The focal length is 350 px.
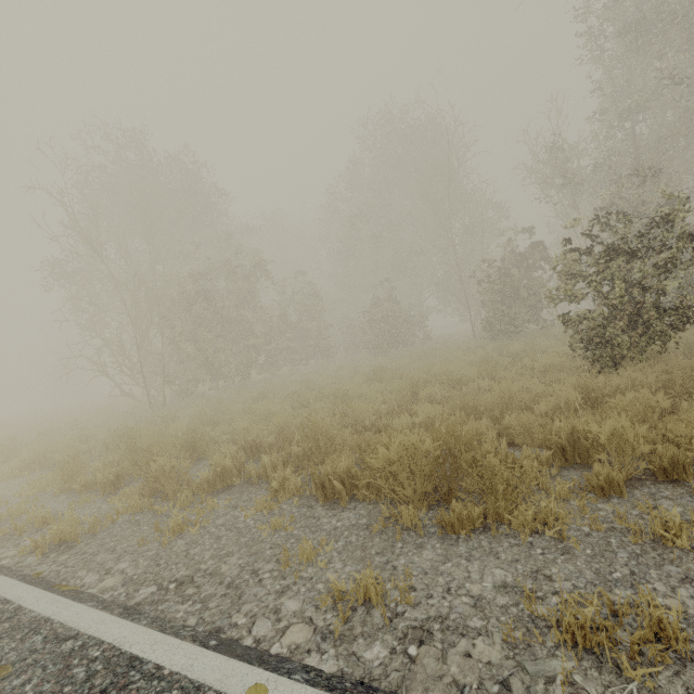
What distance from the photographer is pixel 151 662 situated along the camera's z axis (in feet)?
6.26

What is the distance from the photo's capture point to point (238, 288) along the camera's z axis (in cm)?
1596

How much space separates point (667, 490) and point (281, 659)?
317 cm

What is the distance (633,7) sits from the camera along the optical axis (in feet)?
38.3

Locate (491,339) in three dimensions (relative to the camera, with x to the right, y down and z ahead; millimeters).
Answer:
(6714, -327, 16094)

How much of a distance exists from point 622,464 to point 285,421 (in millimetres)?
4650

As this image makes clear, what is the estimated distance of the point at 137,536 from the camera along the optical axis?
381cm

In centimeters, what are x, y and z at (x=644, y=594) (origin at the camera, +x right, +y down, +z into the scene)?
(161, 134, 187)

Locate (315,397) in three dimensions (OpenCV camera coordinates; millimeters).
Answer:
(-881, 1388, 9555)

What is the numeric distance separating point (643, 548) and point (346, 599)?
1980 mm

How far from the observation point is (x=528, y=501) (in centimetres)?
290

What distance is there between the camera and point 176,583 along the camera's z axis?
2.78 m

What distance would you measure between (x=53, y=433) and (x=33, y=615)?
1124cm

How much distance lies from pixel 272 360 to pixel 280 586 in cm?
1643

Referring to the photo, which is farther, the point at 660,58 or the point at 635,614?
the point at 660,58

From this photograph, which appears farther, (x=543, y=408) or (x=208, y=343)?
(x=208, y=343)

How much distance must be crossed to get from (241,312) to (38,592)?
48.8 feet

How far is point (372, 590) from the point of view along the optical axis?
218 cm

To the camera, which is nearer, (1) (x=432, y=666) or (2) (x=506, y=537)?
(1) (x=432, y=666)

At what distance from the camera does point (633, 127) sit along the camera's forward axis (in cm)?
1295

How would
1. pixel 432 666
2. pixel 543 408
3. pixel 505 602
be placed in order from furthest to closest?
pixel 543 408
pixel 505 602
pixel 432 666

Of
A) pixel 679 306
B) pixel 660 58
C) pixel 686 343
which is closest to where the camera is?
pixel 679 306

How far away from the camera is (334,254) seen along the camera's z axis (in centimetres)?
3131
